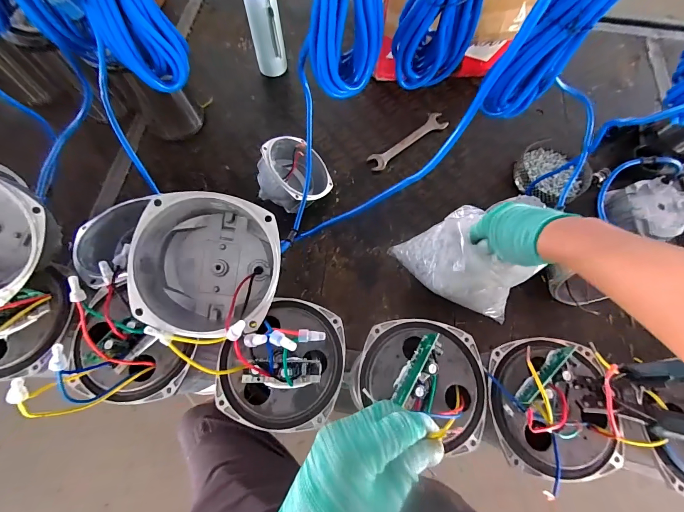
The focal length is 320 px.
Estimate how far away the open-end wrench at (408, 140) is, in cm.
71.5
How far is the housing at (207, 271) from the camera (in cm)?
33.6
